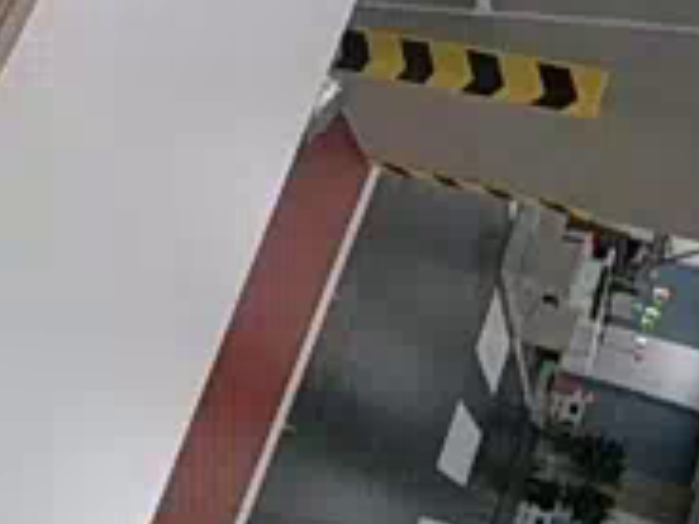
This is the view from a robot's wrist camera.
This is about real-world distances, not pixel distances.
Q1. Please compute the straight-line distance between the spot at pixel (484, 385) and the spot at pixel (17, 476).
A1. 7.17 m.

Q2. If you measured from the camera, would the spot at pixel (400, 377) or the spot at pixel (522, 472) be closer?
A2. The spot at pixel (400, 377).

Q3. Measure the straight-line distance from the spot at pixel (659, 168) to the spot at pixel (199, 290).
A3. 2.16 m.

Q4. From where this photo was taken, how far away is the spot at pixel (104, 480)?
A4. 0.39 m.

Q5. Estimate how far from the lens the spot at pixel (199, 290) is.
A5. 0.42 m.

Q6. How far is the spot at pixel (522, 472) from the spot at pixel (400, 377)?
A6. 7.77 m.

